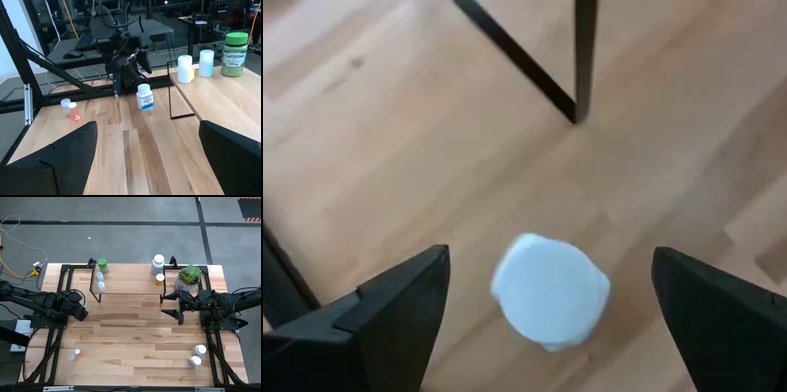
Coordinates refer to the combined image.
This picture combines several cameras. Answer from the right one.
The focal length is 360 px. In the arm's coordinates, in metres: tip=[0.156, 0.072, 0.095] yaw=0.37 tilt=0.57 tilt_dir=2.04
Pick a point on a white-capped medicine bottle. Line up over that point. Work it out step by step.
White-capped medicine bottle: at (549, 289)
Going straight down, the gripper lands at: (557, 268)
Gap right in the picture ≈ -0.003 m
Gap up in the picture ≈ -0.008 m
Picture right, in the arm's axes = (cos(yaw), sin(yaw)) = (cos(0.37), sin(0.37)) = (0.932, 0.362)
Picture up, in the arm's axes = (-sin(yaw), cos(yaw)) = (-0.362, 0.932)
Move = gap right × picture right + gap up × picture up = -0.003 × (0.932, 0.362) + (-0.008) × (-0.362, 0.932) = (0.000, -0.009) m
New position = tip + move = (0.156, 0.072) + (0.000, -0.009) = (0.156, 0.063) m
Distance to move = √(0.000² + (-0.009)²) = 0.009 m
Lined up already (within 0.02 m)? 0.009 < 0.02, so yes
